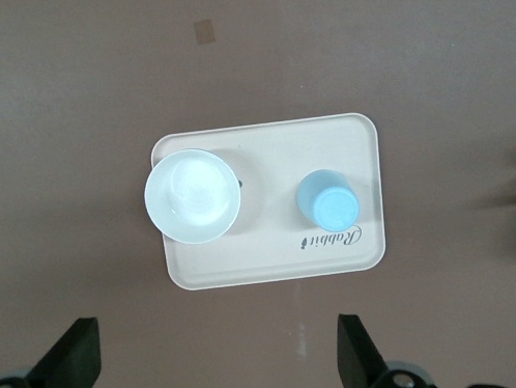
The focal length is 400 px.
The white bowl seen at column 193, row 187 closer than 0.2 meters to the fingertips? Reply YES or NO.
NO.

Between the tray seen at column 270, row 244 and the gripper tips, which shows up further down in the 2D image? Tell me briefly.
The gripper tips are further down in the 2D image.

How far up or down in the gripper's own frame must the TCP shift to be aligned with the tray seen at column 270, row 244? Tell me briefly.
You'd move 0.075 meters down.

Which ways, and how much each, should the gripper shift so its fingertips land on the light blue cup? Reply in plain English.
0.104 meters to the right, 0.004 meters up and 0.303 meters forward, relative to the hand.

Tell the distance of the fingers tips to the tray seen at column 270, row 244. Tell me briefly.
It's 0.405 meters.

